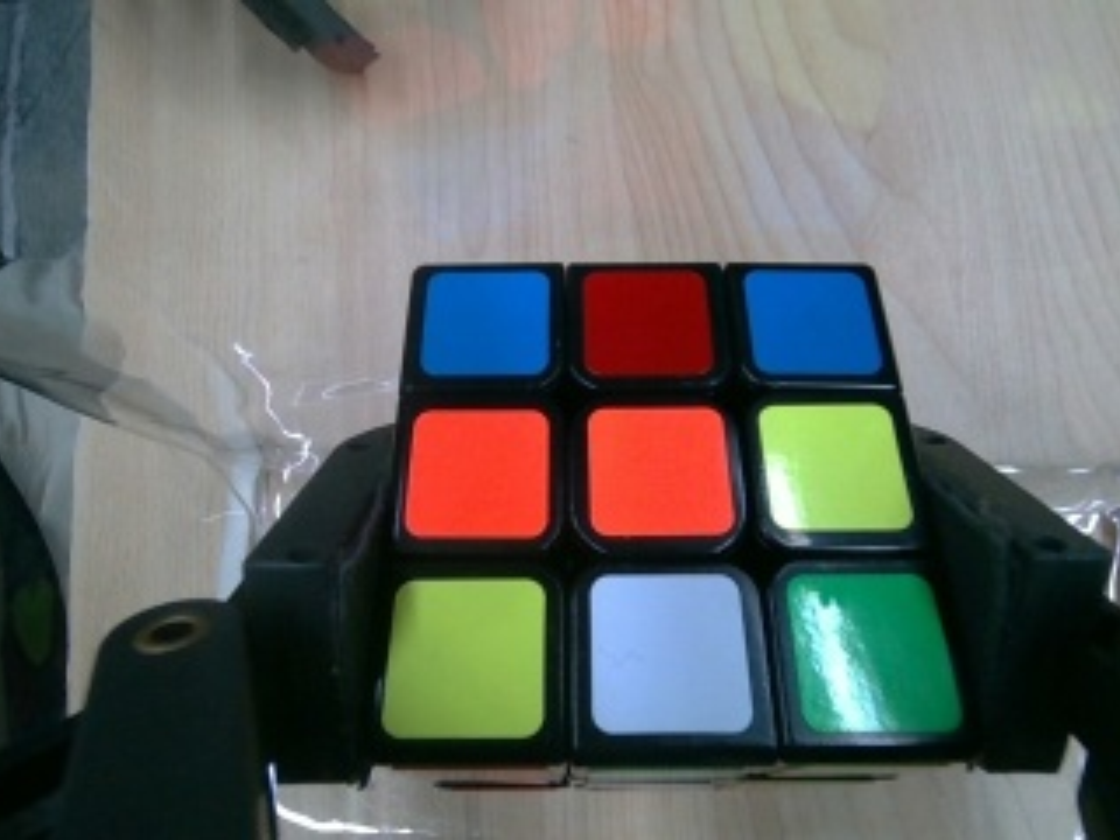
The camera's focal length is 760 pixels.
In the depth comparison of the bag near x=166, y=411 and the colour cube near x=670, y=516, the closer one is the colour cube.
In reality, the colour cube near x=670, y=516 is 5.6 cm wide.
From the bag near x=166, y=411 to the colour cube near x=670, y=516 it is 19.7 cm.
